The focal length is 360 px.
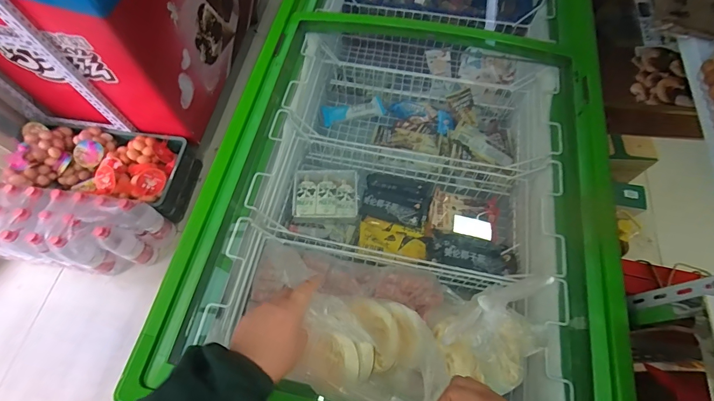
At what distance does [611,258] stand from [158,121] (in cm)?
155.2

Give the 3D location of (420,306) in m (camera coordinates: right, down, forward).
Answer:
(0.138, 0.230, 0.778)

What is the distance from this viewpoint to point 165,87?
133.4 cm

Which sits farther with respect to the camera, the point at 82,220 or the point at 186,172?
the point at 186,172

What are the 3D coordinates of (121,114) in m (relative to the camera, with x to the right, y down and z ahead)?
(-0.930, -0.342, 1.424)

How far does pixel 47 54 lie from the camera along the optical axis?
1177mm

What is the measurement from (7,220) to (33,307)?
0.378m

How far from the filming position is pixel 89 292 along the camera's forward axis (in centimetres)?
136.6

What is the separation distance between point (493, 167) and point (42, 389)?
1.658m

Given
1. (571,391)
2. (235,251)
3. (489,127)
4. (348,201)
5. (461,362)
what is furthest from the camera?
(489,127)

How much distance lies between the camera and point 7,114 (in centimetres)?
137.8

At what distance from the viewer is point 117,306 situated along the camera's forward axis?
4.556ft

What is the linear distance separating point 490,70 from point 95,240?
1.433 metres

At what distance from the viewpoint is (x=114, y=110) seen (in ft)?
4.635

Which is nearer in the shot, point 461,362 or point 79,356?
point 461,362

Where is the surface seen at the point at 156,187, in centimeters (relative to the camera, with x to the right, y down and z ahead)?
(-78.0, -4.9, 140.0)

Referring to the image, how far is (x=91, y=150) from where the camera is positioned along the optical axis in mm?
1413

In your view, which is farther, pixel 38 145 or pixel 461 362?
pixel 38 145

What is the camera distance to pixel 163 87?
1.330 meters

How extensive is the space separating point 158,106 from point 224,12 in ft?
1.787

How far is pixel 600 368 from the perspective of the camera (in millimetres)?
578

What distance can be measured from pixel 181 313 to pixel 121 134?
1.208m

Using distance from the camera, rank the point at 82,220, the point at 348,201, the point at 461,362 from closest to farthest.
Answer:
the point at 461,362 < the point at 348,201 < the point at 82,220
